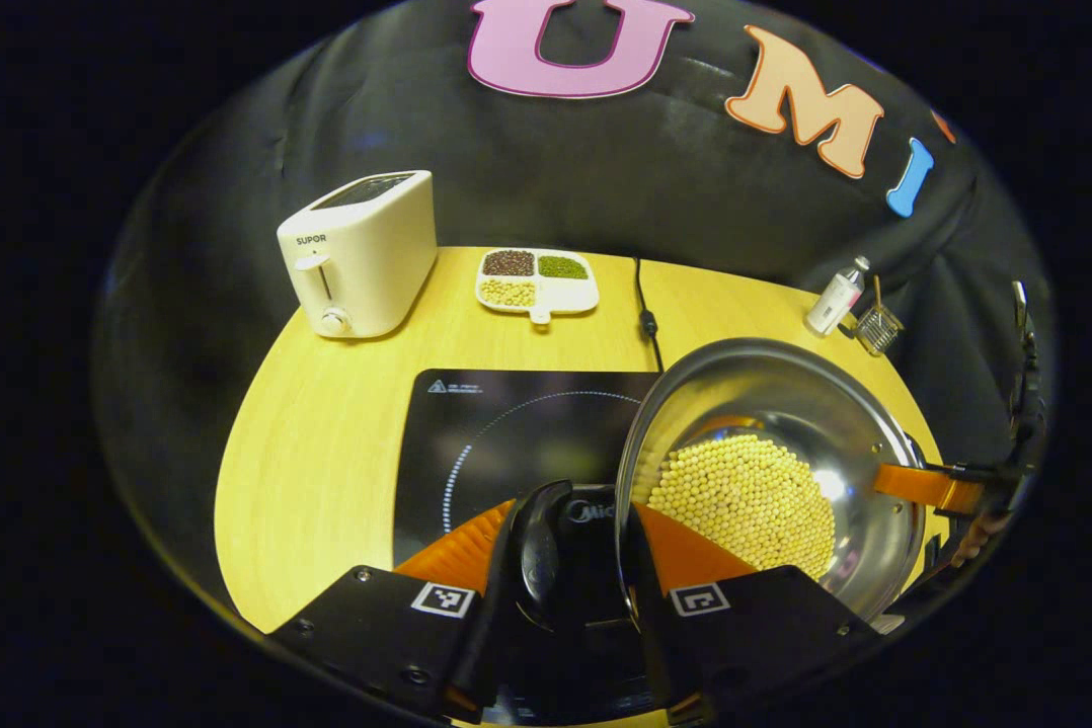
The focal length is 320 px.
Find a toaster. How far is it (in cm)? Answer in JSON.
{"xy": [362, 252], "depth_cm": 22.0}
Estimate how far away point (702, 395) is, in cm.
19.9
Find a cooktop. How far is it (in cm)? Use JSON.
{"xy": [513, 435], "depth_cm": 21.4}
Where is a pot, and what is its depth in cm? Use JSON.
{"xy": [767, 455], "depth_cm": 21.5}
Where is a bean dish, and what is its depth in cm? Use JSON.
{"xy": [536, 279], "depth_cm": 40.4}
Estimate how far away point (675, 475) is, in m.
0.197
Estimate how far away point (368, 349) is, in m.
0.294
